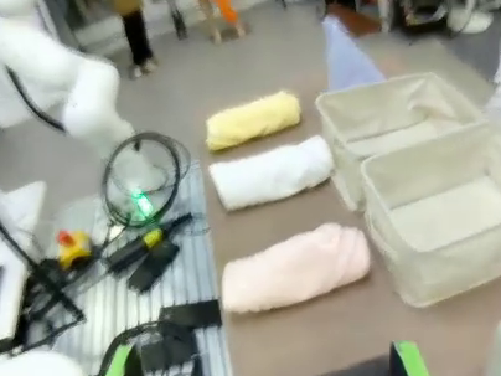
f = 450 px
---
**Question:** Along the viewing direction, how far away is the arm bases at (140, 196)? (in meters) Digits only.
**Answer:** 1.14

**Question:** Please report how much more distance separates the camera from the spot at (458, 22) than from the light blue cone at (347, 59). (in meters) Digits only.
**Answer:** 1.99

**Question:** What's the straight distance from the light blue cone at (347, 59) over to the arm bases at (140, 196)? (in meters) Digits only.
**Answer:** 0.62

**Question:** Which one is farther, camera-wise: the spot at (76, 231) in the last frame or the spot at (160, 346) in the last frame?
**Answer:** spot at (76, 231) in the last frame

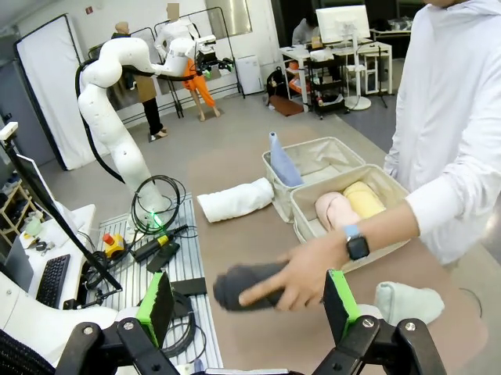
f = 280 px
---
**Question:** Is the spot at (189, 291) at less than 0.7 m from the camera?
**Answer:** No.

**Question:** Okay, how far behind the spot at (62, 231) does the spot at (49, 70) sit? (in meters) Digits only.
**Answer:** 1.75

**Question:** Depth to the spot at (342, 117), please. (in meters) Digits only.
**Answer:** 3.16

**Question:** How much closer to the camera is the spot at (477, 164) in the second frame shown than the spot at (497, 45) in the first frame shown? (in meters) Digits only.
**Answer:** 2.42

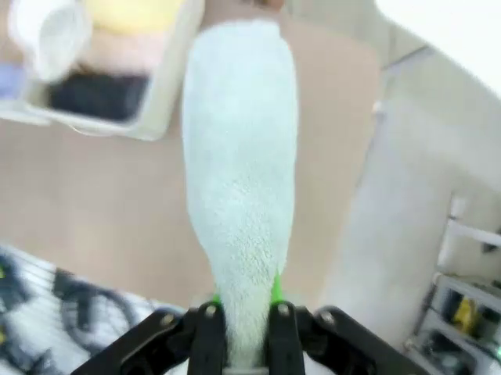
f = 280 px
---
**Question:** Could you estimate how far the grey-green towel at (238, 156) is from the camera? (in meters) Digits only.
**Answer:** 0.14

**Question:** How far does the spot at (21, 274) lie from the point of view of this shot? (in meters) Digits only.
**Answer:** 0.59

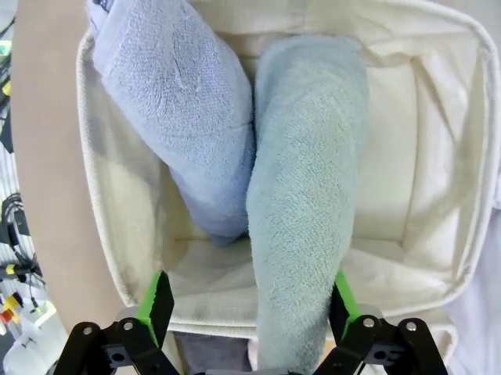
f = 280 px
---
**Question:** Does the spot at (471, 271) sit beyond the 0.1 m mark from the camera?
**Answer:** Yes.

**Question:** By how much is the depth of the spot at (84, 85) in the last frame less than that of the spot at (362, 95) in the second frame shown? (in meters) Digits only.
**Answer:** 3.36

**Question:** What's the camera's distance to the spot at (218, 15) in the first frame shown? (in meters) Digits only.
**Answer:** 4.02

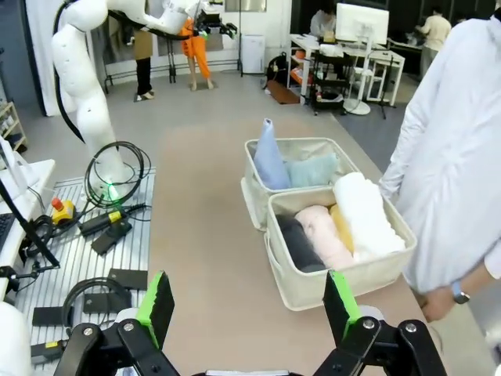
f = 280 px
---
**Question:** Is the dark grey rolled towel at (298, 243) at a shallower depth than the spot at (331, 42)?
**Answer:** Yes.

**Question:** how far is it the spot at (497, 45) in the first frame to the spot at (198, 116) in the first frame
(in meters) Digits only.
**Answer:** 2.20

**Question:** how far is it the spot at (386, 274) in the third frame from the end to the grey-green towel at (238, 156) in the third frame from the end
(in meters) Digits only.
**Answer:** 1.72

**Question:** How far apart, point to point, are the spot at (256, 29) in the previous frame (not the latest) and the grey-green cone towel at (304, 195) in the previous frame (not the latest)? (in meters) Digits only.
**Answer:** 0.14

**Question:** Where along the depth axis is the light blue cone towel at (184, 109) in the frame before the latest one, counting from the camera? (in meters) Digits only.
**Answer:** 0.14

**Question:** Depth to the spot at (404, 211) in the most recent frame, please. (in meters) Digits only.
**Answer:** 0.71

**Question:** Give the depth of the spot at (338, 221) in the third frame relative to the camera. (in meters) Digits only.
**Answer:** 0.52

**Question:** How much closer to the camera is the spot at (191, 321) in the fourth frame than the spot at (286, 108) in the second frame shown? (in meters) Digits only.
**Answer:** 3.34

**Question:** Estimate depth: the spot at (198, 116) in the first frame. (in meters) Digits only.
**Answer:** 2.96

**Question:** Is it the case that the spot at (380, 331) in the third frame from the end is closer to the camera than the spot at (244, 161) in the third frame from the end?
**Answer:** No.

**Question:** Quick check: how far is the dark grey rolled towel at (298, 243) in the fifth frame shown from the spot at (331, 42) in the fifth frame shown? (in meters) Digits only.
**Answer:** 3.05

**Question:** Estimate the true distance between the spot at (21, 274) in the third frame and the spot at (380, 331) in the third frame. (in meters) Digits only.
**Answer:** 1.93

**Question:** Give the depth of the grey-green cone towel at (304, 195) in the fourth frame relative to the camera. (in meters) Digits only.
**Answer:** 0.13

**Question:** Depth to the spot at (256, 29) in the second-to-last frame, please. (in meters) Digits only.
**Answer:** 0.18

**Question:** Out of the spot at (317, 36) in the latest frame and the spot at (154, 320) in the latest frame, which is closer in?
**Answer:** spot at (154, 320) in the latest frame

